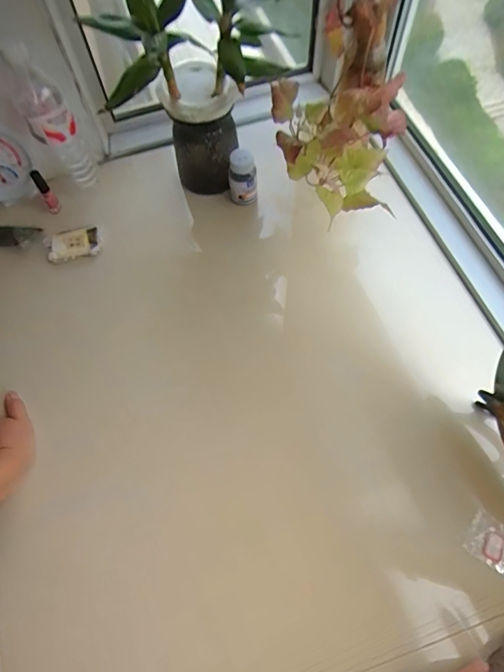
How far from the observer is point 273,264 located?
989 mm

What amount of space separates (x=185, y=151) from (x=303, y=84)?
31.9cm

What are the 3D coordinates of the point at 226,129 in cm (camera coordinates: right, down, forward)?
(-3.8, -30.4, 60.9)

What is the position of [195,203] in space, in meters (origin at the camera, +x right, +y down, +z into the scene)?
(-0.102, -0.236, 0.738)

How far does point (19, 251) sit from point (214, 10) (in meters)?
0.445

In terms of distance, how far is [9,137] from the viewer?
61.8 cm

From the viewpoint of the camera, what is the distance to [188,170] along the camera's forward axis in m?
0.667

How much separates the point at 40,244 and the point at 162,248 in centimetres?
23.4

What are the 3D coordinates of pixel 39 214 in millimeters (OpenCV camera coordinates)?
(-360, -206, 700)

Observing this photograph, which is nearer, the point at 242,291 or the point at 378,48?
the point at 378,48

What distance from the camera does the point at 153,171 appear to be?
740mm

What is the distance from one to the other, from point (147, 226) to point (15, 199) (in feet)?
0.726

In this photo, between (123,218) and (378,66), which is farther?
(123,218)

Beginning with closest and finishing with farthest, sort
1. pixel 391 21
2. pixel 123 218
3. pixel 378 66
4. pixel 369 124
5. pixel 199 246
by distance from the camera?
pixel 369 124 → pixel 378 66 → pixel 391 21 → pixel 123 218 → pixel 199 246

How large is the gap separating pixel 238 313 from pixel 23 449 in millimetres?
680

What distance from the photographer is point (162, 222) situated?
0.802 metres

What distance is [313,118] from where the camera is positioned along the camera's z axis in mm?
512

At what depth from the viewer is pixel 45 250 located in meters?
0.657

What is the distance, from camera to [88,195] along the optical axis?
28.21 inches

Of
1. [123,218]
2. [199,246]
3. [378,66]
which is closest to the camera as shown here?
[378,66]

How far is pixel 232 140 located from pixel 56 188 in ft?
1.060

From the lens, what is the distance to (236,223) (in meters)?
0.828

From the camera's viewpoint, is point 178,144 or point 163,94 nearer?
point 163,94
